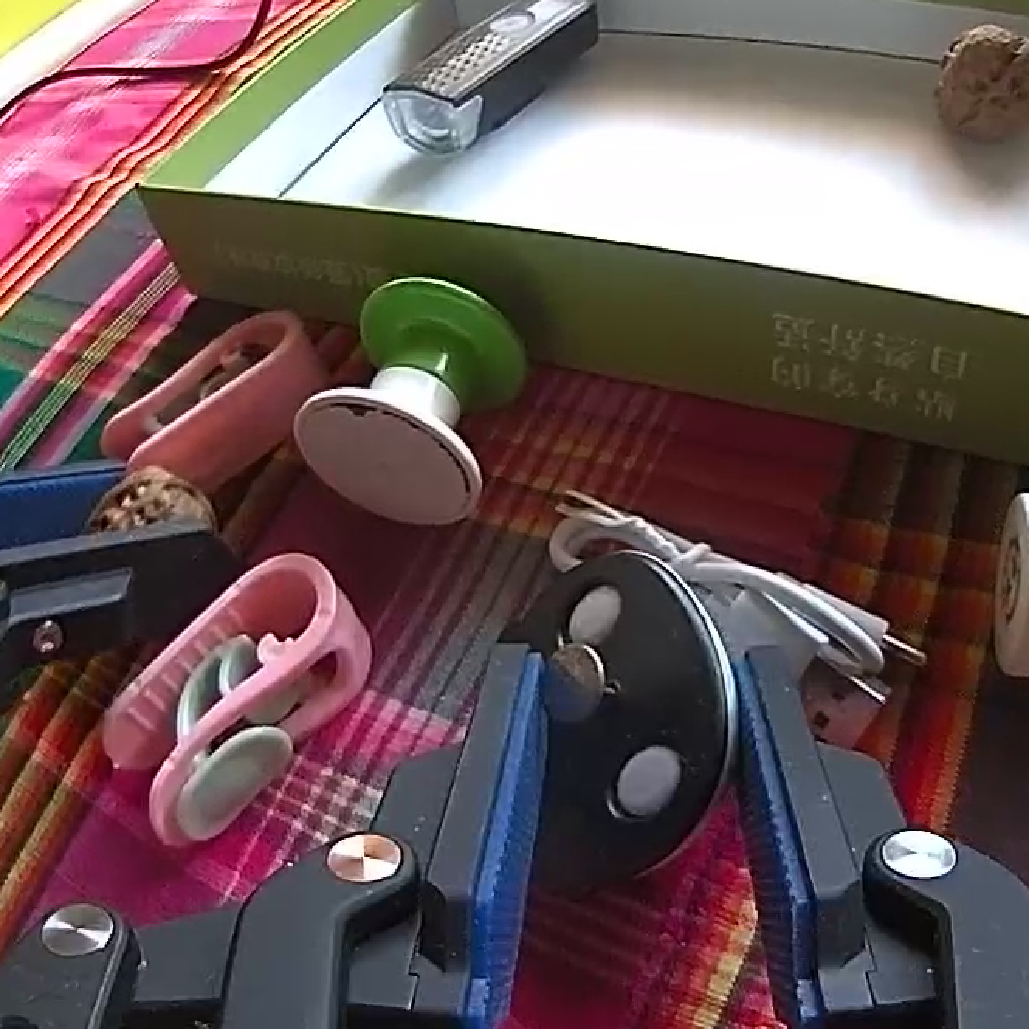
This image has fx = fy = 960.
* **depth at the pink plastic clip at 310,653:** 0.14 m
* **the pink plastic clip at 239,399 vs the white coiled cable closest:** the white coiled cable
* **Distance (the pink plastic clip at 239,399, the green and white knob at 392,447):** 0.04 m
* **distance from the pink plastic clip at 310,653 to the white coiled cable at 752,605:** 0.07 m
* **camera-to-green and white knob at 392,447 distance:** 0.15 m
